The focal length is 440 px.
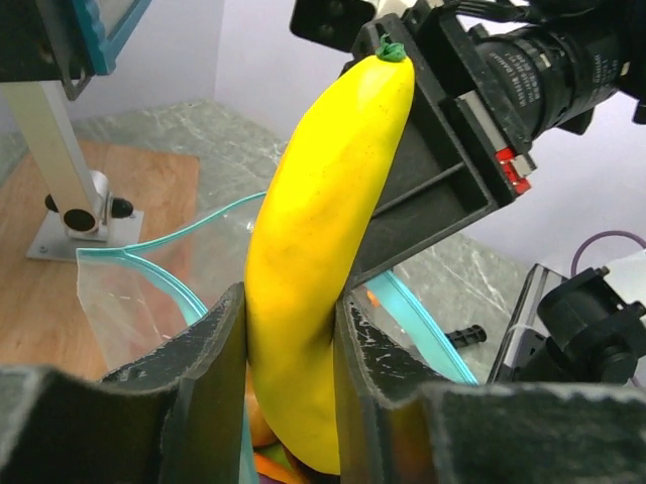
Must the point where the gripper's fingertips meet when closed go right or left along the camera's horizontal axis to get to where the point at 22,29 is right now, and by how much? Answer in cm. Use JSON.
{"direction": "left", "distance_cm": 7.6}

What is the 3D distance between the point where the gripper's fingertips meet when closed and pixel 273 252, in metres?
0.035

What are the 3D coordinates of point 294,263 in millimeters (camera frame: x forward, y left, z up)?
(117, 8, -6)

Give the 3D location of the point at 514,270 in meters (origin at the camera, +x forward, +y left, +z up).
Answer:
(0.681, -0.297, -0.045)

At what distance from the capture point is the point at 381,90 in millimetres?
102

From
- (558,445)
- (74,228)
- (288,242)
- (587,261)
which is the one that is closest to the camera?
(558,445)

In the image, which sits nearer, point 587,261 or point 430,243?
point 430,243

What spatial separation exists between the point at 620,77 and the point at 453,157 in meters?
0.123

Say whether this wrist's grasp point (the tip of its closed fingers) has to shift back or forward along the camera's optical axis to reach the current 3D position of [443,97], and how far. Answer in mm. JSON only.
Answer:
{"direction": "forward", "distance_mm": 41}

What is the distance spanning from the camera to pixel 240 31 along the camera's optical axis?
823mm

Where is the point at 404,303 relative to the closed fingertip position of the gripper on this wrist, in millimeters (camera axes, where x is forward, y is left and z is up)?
(42, -45, -8)

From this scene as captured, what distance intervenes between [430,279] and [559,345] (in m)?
0.213

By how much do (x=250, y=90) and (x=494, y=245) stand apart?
0.543m

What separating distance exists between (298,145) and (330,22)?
15.6cm

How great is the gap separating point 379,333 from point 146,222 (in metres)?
0.471

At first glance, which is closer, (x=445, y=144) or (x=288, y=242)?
(x=288, y=242)

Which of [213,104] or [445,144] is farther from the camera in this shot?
[213,104]

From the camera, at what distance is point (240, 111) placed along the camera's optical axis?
2.939ft

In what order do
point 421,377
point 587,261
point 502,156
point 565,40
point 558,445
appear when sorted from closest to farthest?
point 558,445 < point 421,377 < point 502,156 < point 565,40 < point 587,261

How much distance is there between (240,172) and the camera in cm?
69.2

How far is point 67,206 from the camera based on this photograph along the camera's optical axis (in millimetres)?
395

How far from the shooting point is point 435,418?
0.120 ft

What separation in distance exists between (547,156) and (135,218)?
567mm

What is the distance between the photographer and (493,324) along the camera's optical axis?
0.558 meters

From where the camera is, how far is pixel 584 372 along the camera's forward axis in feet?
1.272

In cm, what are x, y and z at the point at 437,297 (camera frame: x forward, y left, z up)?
(57.1, -14.9, -7.3)

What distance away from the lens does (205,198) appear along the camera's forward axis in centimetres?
61.0
